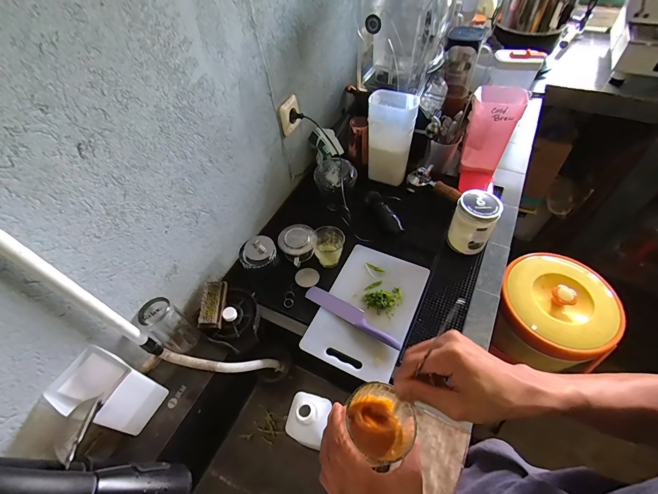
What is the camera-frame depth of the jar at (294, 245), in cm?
78.6
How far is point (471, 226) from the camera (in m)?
0.71
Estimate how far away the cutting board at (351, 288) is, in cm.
71.0
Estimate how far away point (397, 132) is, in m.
0.84
